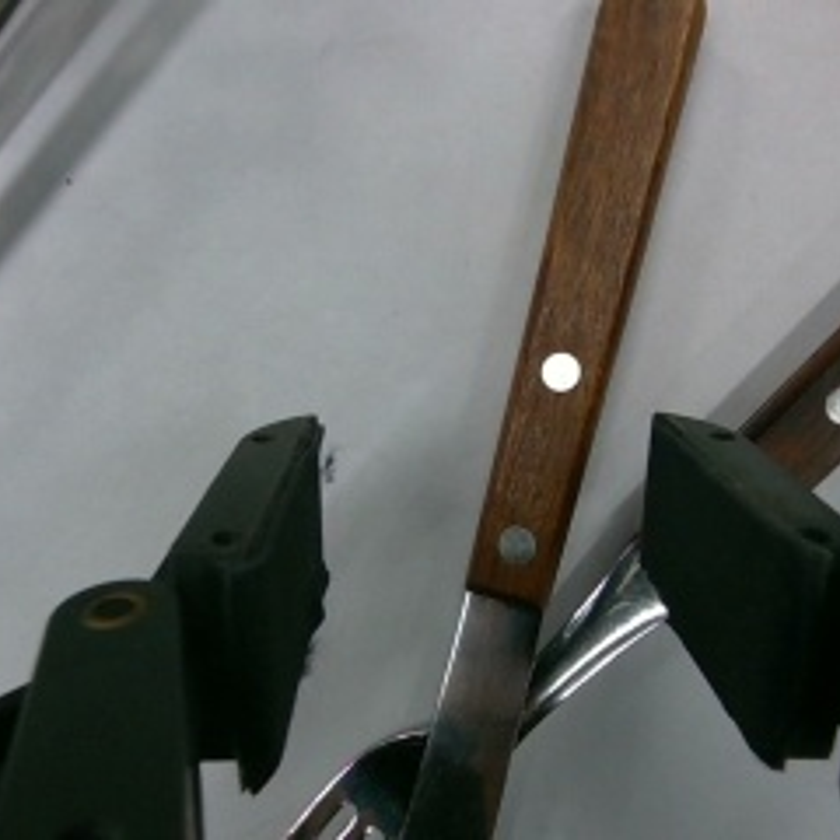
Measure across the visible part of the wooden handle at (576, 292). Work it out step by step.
True size: about 1.4 cm
Opposite edges: (538, 283), (626, 305)
Size in pixels = sqrt((626 - 538)^2 + (305 - 283)^2) = 91 px
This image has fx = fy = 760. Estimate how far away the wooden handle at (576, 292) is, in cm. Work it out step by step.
Distance from the camera = focal length * true size / size in pixels = 760 * 1.4 / 91 = 11.7 cm
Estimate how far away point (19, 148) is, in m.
0.13
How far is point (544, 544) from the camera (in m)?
0.12
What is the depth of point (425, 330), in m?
0.13
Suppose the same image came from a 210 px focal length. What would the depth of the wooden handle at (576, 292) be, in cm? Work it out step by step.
Distance from the camera = focal length * true size / size in pixels = 210 * 1.4 / 91 = 3.2 cm
